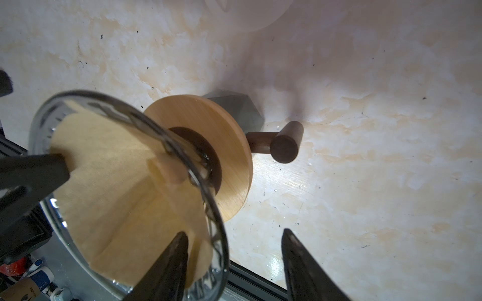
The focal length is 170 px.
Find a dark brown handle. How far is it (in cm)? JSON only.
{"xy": [280, 144], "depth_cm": 11.5}
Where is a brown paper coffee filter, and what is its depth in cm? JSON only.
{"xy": [124, 223], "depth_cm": 10.5}
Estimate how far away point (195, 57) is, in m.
0.212
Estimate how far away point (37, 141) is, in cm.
7.9
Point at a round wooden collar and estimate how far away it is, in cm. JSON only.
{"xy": [191, 112], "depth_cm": 11.4}
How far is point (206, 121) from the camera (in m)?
0.113
